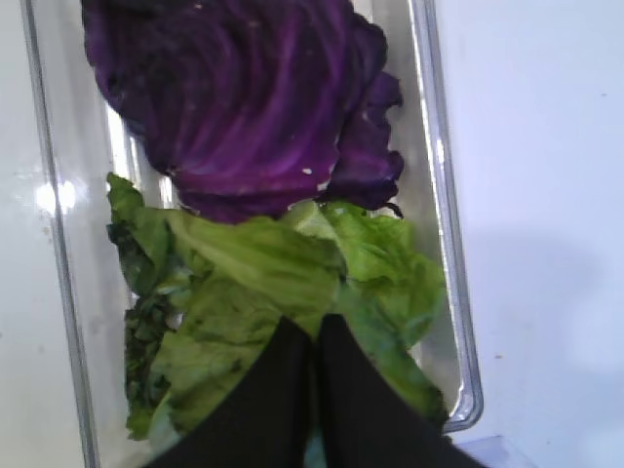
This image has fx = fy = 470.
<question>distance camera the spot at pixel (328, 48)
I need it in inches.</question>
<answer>Around 7 in</answer>
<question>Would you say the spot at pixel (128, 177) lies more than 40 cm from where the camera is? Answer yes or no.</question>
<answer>No</answer>
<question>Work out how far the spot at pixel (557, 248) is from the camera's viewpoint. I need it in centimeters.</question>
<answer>Around 23 cm</answer>
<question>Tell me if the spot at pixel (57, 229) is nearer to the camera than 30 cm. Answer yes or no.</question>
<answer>Yes</answer>
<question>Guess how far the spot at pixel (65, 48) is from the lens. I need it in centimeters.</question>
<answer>Around 20 cm</answer>
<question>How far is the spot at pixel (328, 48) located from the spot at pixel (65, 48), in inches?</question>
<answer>Around 4 in</answer>
